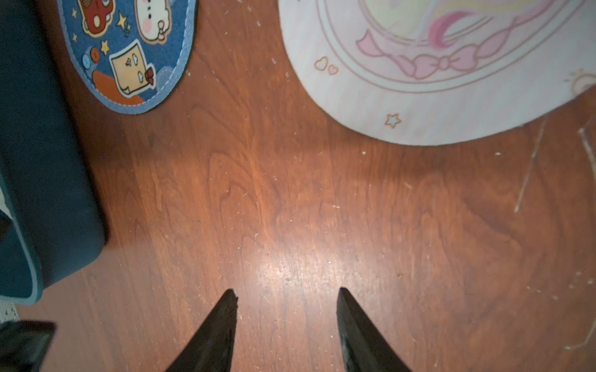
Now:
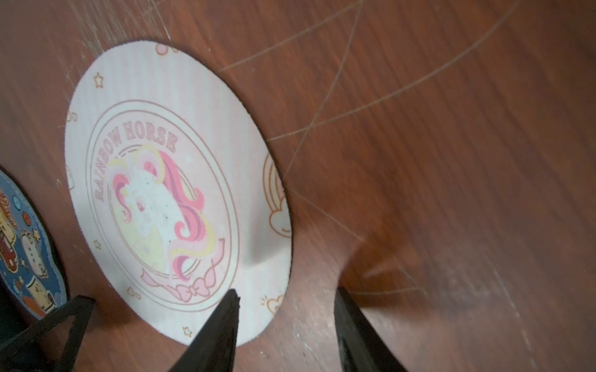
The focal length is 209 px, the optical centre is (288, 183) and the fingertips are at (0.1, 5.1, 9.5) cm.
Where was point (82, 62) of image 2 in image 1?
out of view
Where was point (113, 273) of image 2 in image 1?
[303, 38]
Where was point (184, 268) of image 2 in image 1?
[452, 30]
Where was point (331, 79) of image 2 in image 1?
out of view
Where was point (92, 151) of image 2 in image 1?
out of view
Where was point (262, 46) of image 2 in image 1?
out of view
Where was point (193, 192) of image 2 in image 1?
out of view
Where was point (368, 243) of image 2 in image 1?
out of view
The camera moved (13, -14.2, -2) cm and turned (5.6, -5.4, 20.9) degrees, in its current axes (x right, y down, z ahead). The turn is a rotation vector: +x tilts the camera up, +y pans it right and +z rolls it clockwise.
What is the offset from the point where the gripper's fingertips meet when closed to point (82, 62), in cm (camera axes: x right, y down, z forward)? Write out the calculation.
In image 1: out of view, so can't triangulate
Estimated depth ≈ 12.2 cm
Right of the camera ≈ -12.1 cm
Down from the camera ≈ -6.6 cm
From the fingertips = (right, down, depth) − fingertips = (-12.1, -6.6, 12.2) − (0.1, 5.1, 9.5) = (-12.2, -11.7, 2.7) cm
Between the fingers? no
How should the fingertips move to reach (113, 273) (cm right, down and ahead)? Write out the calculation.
In image 1: (303, 38)
Lens distortion: small
With the camera's turn undone = (303, 38) rotated by (-5.6, 5.4, -20.9) degrees = (275, 67)
Disparity in y = 67 − 273 = -206 px
Pixels from centre = 67 − 183 = -116 px
Depth = (focal length × move down − pixels from centre × move ahead) ÷ disparity = (209 × (-14.2) − (-116) × (-2)) ÷ (-206) = (-2967.8 − 232) ÷ (-206) = -3199.8 ÷ (-206) = 15.5 cm
Right of the camera ≈ -13.0 cm
Down from the camera ≈ 6.3 cm
From the fingertips = (right, down, depth) − fingertips = (-13.0, 6.3, 15.5) − (0.1, 5.1, 9.5) = (-13.1, 1.2, 6.0) cm
Between the fingers? no
